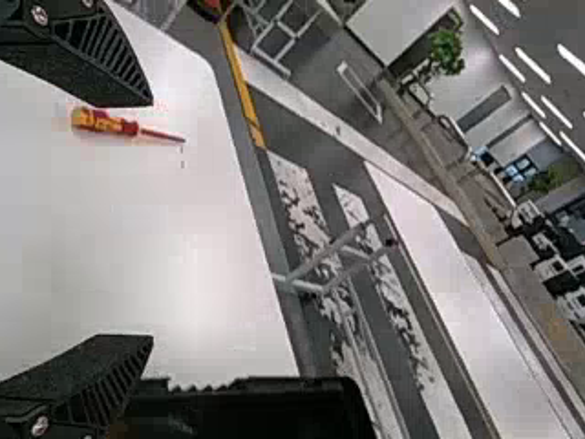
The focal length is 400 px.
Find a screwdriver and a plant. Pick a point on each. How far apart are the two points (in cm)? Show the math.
Screwdriver: pixel (92, 119), depth ≈ 53.6 cm
Plant: pixel (445, 63), depth ≈ 807.1 cm
Offset across the image ≈ 445.5 cm
Depth offset = 807.1 - 53.6 = 753.5 cm
Distance = √(offset across the image² + depth offset²) = √(445.5² + 753.5²) = 875.3 cm
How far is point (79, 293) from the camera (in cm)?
40.8
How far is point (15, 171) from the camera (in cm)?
43.9
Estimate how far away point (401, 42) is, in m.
8.795
